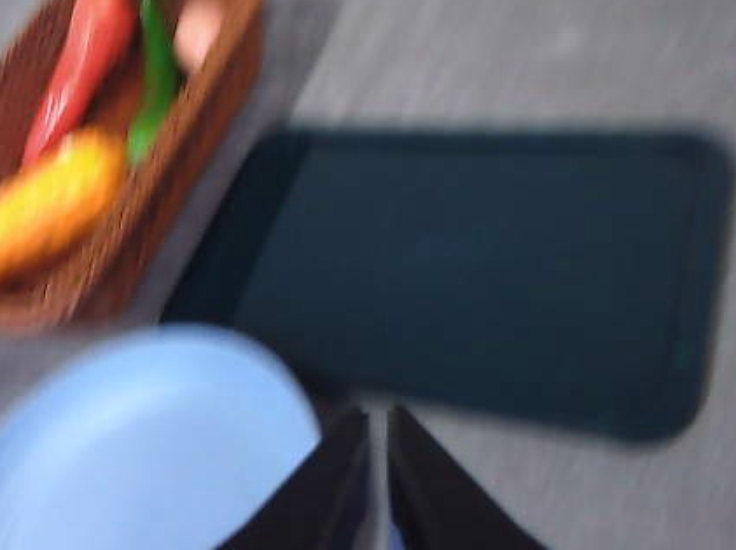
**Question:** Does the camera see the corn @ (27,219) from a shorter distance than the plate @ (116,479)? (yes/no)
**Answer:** No

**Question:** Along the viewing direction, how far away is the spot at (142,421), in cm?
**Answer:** About 37.9 centimetres

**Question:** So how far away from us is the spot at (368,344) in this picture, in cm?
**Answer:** About 36.3 centimetres

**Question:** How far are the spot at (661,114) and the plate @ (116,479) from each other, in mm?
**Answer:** About 311 millimetres

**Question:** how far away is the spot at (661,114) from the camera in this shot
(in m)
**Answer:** About 0.381 metres

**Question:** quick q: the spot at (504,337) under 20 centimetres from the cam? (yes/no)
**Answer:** No

